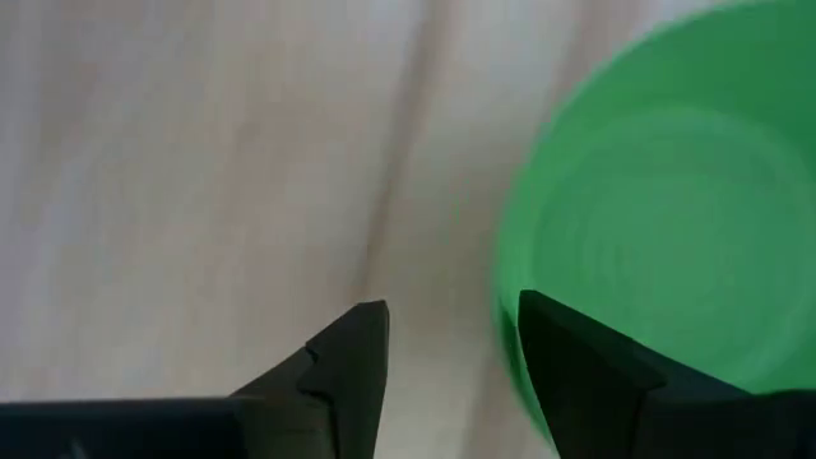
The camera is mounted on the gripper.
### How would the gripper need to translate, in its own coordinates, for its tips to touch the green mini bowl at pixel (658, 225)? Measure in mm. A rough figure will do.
67 millimetres to the right / 14 millimetres up / 25 millimetres forward

